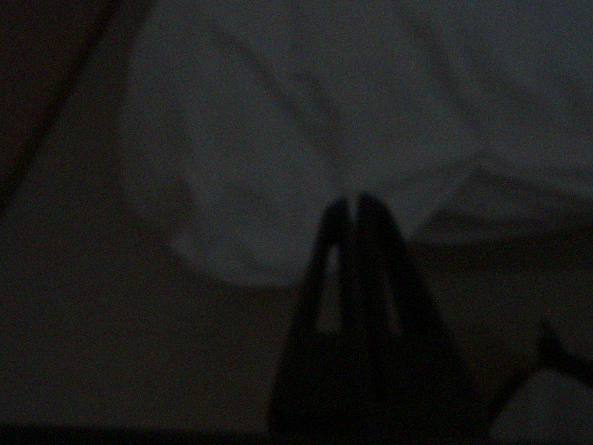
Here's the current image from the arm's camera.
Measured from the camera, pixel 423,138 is thirty-seven centimetres away.
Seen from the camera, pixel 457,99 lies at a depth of thirty-six centimetres.
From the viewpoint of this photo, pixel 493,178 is thirty-four centimetres away.
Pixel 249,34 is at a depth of thirty-eight centimetres.
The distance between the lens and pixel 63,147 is one hundred twenty-two centimetres.
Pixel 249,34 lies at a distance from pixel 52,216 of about ninety-three centimetres.
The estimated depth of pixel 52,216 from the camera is one hundred eight centimetres.
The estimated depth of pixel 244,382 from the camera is seventy-seven centimetres.
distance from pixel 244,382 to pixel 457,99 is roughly sixty-four centimetres
